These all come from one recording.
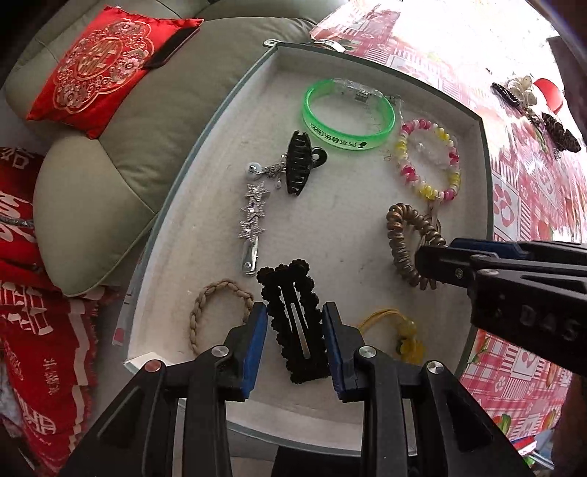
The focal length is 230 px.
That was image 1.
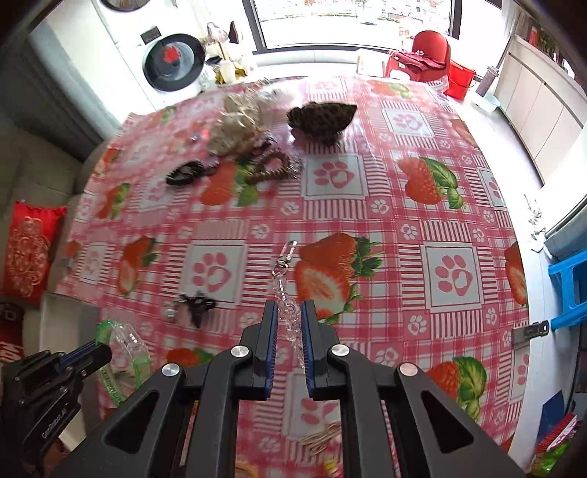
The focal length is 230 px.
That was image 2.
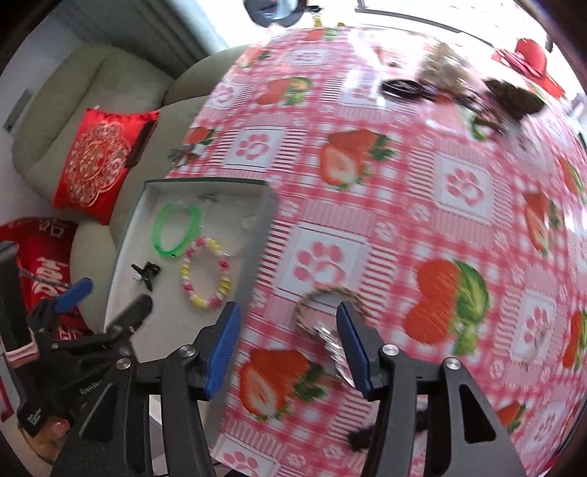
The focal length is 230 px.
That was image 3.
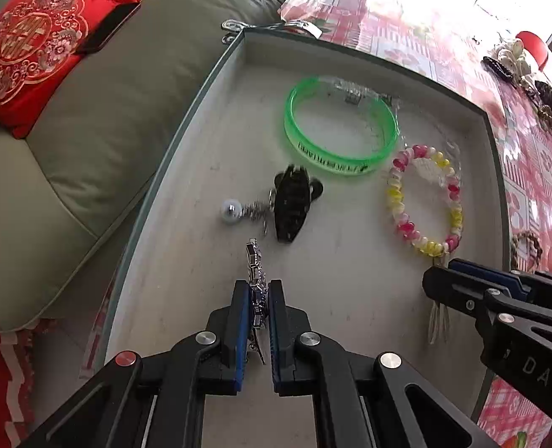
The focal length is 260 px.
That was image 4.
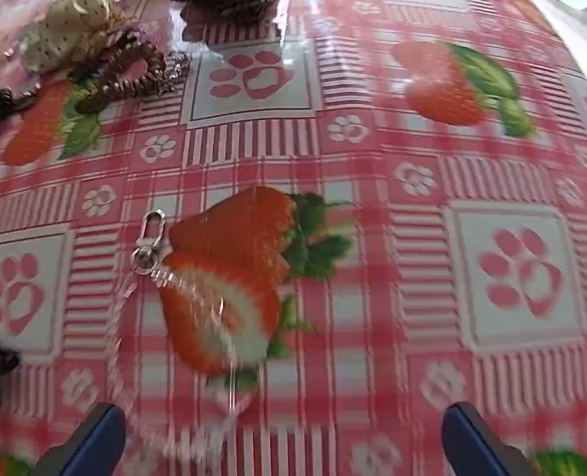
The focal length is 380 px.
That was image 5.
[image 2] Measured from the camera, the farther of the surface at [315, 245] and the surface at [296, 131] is the surface at [296, 131].
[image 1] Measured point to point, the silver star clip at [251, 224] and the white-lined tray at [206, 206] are 4 cm apart.
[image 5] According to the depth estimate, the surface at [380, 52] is 21 cm from the camera.
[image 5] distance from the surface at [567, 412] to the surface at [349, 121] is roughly 18 cm
